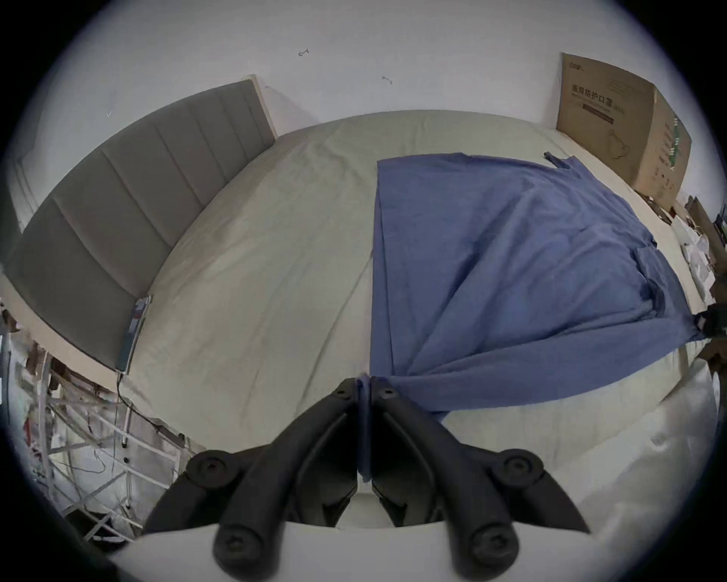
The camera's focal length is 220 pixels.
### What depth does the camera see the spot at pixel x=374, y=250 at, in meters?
0.239 m

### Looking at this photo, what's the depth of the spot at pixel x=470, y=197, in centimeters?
26.3 cm

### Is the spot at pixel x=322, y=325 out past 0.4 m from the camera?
no

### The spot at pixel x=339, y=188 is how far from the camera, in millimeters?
344 mm

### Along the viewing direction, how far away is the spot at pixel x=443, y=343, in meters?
0.160 m

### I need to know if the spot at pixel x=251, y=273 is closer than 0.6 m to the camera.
yes

